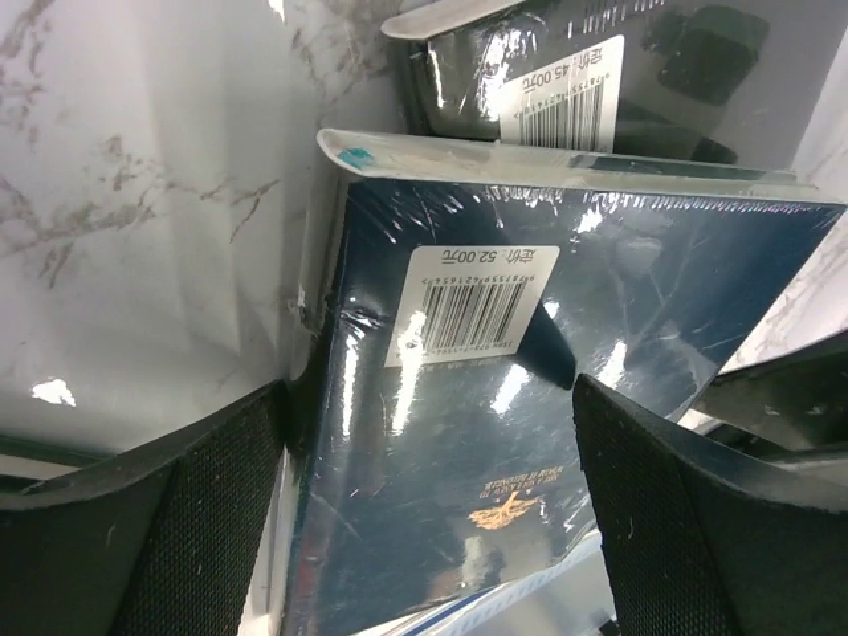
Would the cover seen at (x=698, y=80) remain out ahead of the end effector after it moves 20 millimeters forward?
yes
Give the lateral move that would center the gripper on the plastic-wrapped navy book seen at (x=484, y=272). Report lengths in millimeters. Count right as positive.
+13
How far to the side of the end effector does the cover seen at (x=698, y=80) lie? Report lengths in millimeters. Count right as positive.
+74
